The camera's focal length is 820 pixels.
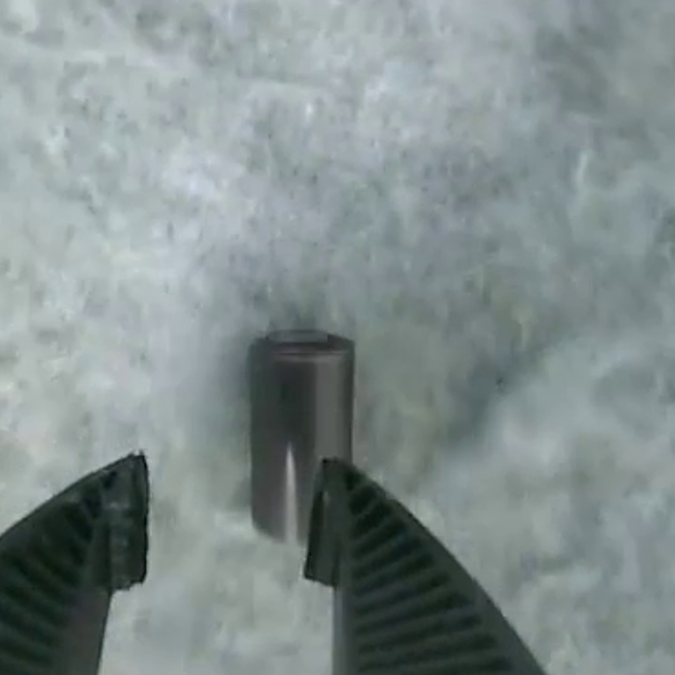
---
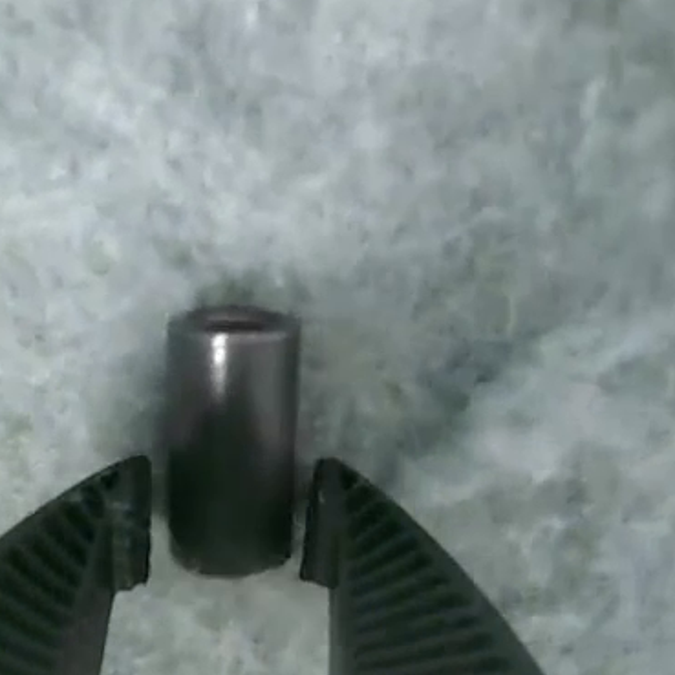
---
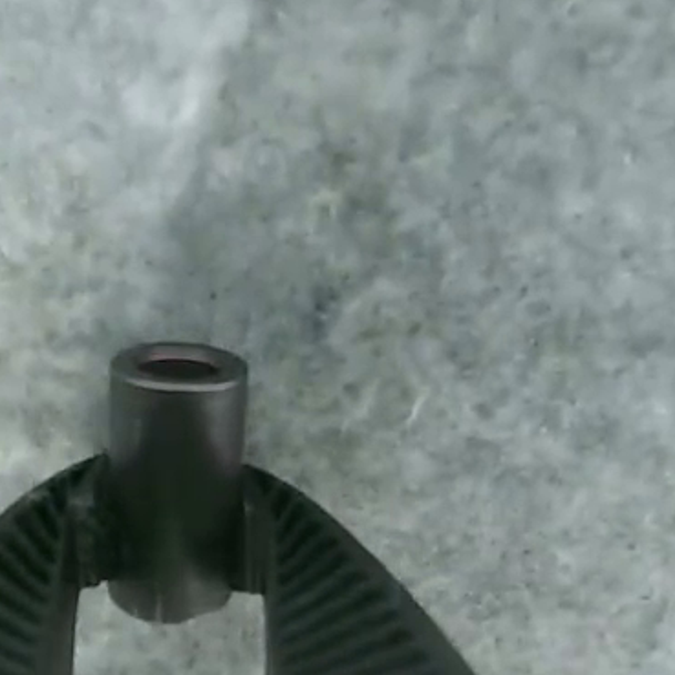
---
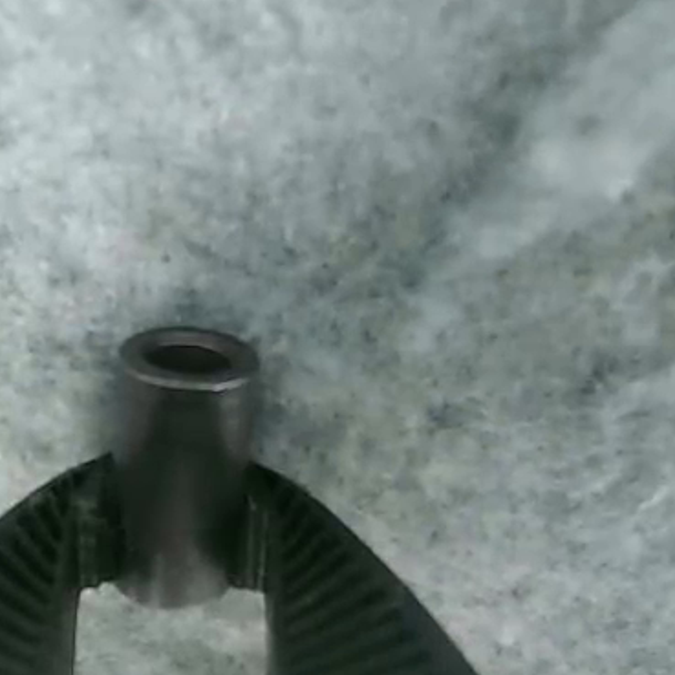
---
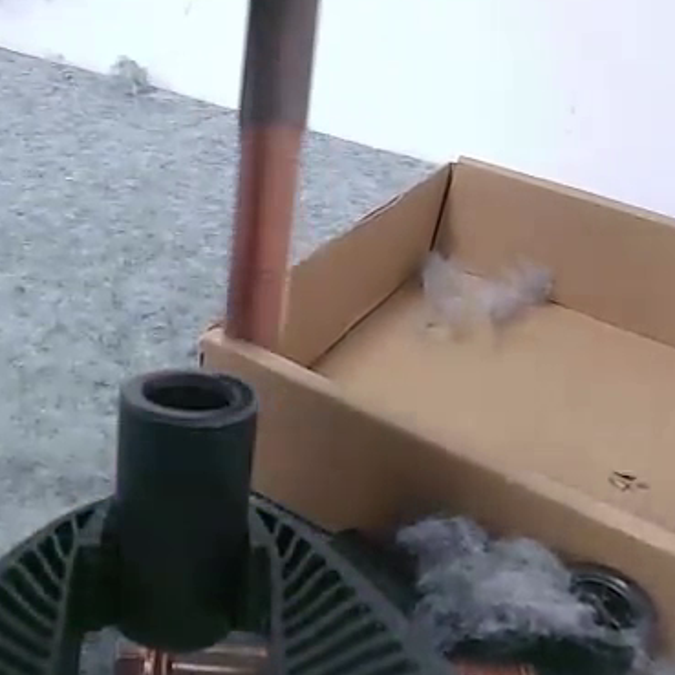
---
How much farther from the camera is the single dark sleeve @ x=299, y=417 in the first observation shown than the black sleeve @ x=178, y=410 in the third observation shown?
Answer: 3.8 cm
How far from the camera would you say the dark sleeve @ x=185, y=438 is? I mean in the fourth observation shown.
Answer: 10.1 cm
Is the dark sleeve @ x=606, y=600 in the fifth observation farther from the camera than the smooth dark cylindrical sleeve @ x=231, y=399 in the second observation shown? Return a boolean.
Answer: true
